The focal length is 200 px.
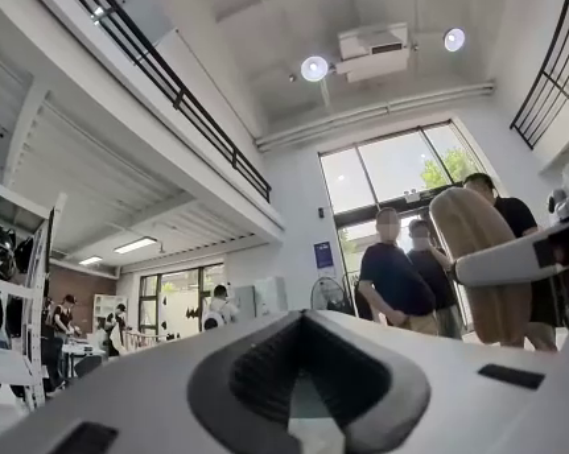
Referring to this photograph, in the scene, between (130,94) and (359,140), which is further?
(359,140)

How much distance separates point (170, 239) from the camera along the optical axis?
3718 mm

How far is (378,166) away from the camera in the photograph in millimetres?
3900

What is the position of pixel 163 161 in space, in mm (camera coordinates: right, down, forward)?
(-1064, -554, 1549)

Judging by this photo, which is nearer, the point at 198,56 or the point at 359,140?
the point at 198,56

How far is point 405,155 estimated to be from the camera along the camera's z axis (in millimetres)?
3775

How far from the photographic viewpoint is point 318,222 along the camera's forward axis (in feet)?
12.25

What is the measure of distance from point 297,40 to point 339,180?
299.1cm

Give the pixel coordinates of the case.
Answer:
(469, 223)

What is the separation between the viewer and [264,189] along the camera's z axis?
161.33 inches

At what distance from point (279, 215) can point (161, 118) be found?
2583mm

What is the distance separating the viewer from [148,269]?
466.0cm

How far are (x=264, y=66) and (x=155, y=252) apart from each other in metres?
4.69

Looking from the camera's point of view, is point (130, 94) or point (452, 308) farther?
point (452, 308)

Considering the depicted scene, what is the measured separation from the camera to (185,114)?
6.835 feet

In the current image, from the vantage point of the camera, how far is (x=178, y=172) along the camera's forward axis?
5.615 feet

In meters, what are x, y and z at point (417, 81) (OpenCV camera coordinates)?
(3.280, -3.617, 3.593)

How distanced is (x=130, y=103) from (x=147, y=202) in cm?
160.1
